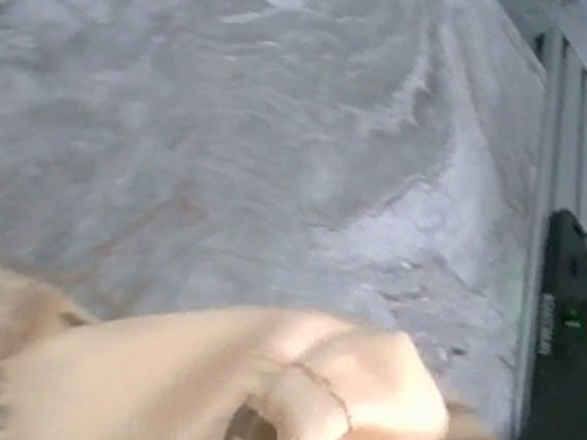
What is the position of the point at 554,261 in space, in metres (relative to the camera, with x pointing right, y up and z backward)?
(0.146, -0.024, -0.460)

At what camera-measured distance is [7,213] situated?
0.687 feet

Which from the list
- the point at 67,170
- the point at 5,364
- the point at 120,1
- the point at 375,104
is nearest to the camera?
the point at 5,364

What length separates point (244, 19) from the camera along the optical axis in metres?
0.328

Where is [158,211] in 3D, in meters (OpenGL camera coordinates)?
(-0.042, 0.002, -0.251)

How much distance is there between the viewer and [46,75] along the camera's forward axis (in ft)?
0.781

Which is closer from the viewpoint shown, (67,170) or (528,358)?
(67,170)

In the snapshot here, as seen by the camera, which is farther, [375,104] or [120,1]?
[375,104]

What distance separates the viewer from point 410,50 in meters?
0.433

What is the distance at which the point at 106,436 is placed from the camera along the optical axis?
0.135m

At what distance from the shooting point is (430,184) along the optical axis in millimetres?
395

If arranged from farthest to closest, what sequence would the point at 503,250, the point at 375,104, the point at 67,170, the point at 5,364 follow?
the point at 503,250 > the point at 375,104 > the point at 67,170 > the point at 5,364

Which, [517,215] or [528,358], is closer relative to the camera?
[528,358]

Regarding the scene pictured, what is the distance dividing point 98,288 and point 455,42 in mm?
323

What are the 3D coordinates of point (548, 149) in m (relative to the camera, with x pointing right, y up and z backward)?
(0.165, 0.045, -0.538)

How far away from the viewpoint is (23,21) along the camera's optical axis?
24.0 centimetres

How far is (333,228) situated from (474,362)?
0.099m

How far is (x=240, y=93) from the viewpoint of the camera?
0.307 m

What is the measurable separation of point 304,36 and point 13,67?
158 millimetres

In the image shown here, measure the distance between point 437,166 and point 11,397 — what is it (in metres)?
0.295

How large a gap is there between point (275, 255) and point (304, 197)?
0.116 ft

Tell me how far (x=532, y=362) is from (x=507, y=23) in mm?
258

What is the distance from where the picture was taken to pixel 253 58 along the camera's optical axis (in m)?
0.321
